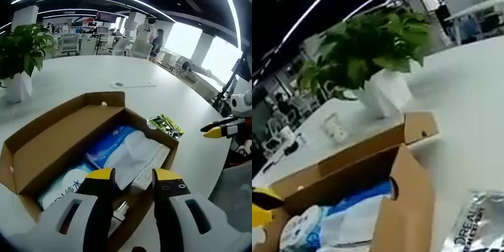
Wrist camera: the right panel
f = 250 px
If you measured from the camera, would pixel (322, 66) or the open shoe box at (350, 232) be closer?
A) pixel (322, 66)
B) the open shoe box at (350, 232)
B
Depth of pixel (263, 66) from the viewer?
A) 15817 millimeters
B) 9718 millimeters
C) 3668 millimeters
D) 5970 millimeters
D
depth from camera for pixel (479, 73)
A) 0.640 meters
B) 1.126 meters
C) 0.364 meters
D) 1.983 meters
A
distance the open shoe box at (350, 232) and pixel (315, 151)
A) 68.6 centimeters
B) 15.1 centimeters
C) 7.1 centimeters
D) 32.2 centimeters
A
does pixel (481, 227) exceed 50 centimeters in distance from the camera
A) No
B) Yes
A
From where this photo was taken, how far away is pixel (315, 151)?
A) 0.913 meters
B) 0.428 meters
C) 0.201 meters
A
